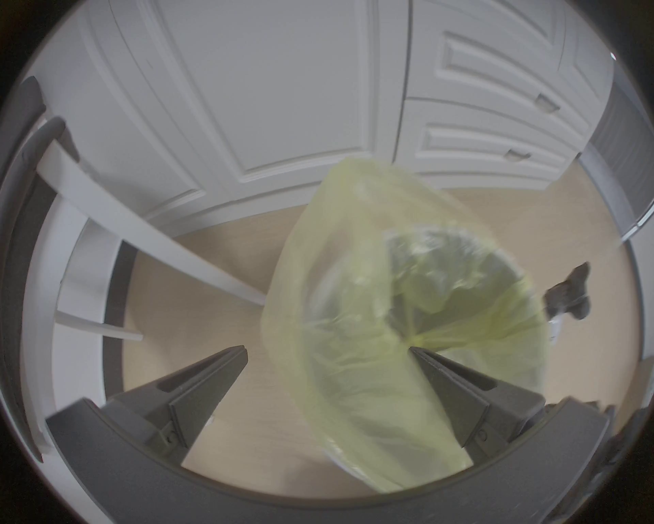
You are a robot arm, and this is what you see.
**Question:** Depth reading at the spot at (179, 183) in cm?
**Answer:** The camera is separated from the spot at (179, 183) by 31.6 centimetres.

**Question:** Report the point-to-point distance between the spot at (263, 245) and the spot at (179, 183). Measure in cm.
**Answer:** Between the spot at (263, 245) and the spot at (179, 183), the distance is 26.3 centimetres.

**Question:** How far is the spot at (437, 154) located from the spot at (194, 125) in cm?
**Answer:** The actual distance between the spot at (437, 154) and the spot at (194, 125) is close to 50.6 centimetres.

